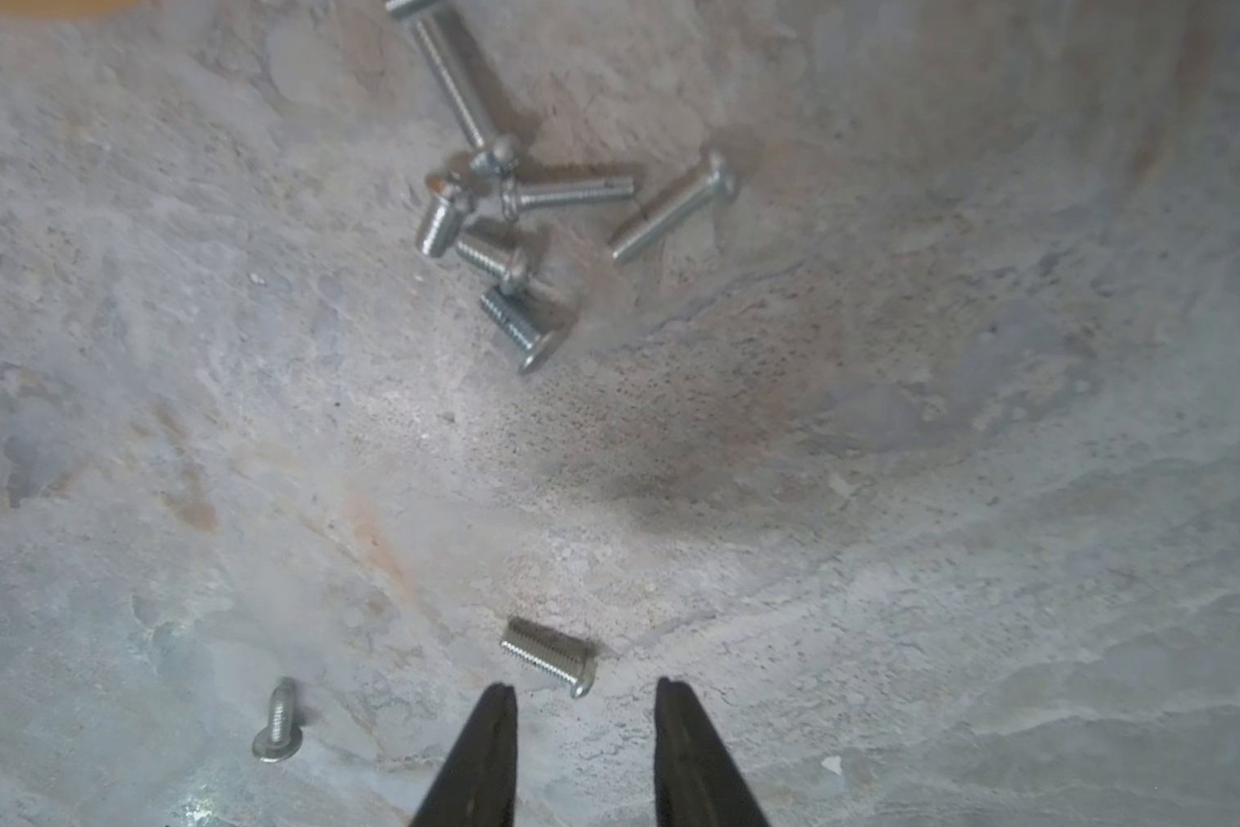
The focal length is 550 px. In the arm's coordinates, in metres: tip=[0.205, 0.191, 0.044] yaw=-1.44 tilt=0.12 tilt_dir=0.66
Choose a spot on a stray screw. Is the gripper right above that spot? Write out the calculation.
Stray screw: at (278, 741)
Where the gripper would land: (599, 568)
Error right in the picture ≈ -0.084 m
Error up in the picture ≈ -0.051 m
Picture right, in the arm's axes = (cos(yaw), sin(yaw)) = (cos(-1.44), sin(-1.44)) = (0.130, -0.991)
Picture up, in the arm's axes = (-sin(yaw), cos(yaw)) = (0.991, 0.130)
Move = error right * picture right + error up * picture up = -0.084 * (0.130, -0.991) + (-0.051) * (0.991, 0.130) = (-0.061, 0.077) m
New position = tip + move = (0.205, 0.191) + (-0.061, 0.077) = (0.144, 0.268) m
Distance to move = sqrt((-0.061)^2 + 0.077^2) = 0.098 m
Lined up (within 0.02 m)? 0.098 >= 0.02, so no
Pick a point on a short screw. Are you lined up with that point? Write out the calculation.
Short screw: at (568, 662)
Where the gripper would land: (599, 568)
Error right in the picture ≈ -0.007 m
Error up in the picture ≈ -0.022 m
Picture right, in the arm's axes = (cos(yaw), sin(yaw)) = (cos(-1.44), sin(-1.44)) = (0.130, -0.991)
Picture up, in the arm's axes = (-sin(yaw), cos(yaw)) = (0.991, 0.130)
Move = error right * picture right + error up * picture up = -0.007 * (0.130, -0.991) + (-0.022) * (0.991, 0.130) = (-0.023, 0.004) m
New position = tip + move = (0.205, 0.191) + (-0.023, 0.004) = (0.182, 0.195) m
Distance to move = sqrt((-0.023)^2 + 0.004^2) = 0.023 m
Lined up (within 0.02 m)? 0.023 >= 0.02, so no
